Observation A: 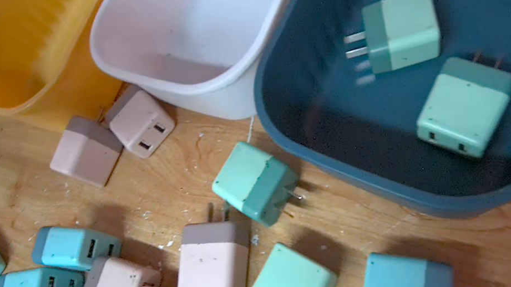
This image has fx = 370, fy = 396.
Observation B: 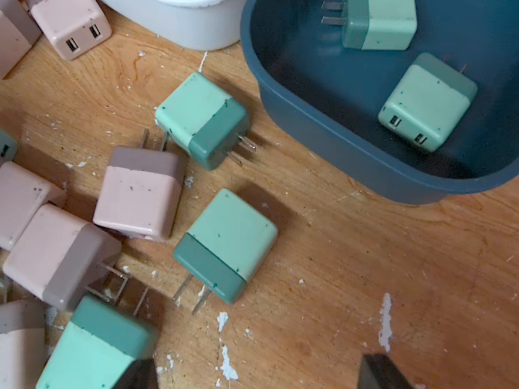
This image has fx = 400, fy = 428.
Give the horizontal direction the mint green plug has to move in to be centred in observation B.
left

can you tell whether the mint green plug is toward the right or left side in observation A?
right

